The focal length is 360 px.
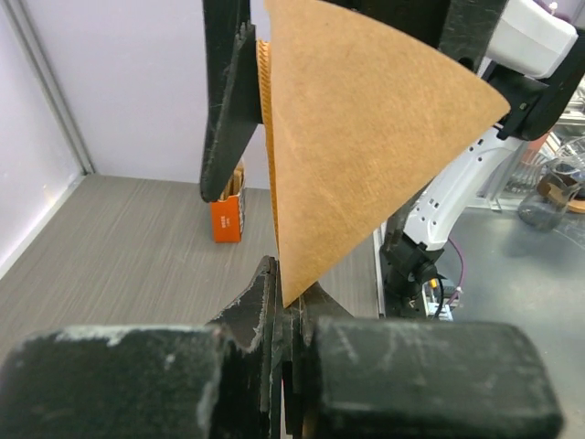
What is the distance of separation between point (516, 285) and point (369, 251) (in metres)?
0.286

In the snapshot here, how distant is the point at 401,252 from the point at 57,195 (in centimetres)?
78.2

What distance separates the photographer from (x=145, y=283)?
0.667 metres

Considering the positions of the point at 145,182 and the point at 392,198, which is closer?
the point at 392,198

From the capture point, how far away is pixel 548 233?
792 mm

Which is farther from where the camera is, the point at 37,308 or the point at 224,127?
the point at 37,308

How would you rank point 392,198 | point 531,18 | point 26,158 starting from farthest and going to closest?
point 26,158
point 531,18
point 392,198

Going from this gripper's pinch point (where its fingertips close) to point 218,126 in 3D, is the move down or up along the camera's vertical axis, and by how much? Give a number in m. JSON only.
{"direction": "up", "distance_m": 0.063}

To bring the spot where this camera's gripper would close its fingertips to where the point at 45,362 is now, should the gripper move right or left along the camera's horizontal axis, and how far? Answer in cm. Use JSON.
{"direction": "left", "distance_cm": 1.9}

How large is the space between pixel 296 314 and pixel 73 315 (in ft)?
2.186

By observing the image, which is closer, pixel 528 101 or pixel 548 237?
pixel 528 101

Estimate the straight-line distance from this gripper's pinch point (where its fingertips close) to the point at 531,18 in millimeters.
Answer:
360

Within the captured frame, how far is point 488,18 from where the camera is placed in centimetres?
14.5

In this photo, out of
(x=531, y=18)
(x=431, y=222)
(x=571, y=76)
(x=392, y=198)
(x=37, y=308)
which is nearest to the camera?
(x=392, y=198)

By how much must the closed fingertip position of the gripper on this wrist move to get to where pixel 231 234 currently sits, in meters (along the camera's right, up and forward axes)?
(-0.121, -0.008, 0.579)

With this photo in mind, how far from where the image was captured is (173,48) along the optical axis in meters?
0.707

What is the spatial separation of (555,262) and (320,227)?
83.0 centimetres

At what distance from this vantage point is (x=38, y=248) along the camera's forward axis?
0.722m

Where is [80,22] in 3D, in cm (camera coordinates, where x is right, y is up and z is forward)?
(-41.1, 38.5, 68.7)

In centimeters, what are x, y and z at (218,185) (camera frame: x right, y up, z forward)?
(-3.7, 1.8, 18.1)

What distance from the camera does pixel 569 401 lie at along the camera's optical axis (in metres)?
0.535

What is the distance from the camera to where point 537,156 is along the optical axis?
2.705 ft

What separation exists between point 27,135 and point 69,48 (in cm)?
20.1

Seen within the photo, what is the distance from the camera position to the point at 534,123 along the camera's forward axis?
423 mm

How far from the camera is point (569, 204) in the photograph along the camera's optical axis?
78.9 centimetres

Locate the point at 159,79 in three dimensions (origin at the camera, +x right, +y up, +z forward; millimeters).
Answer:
(-283, 300, 753)
